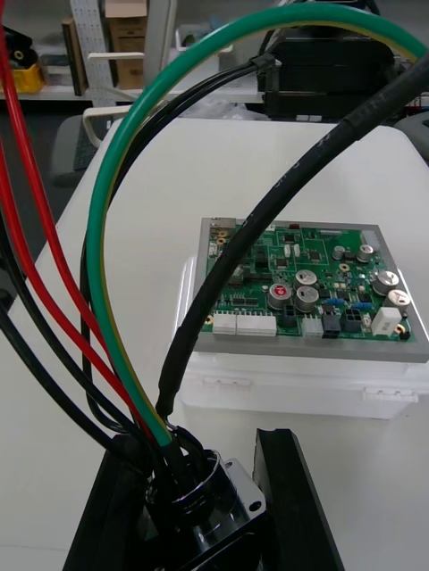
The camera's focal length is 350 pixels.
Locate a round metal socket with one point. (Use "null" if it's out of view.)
(198, 471)
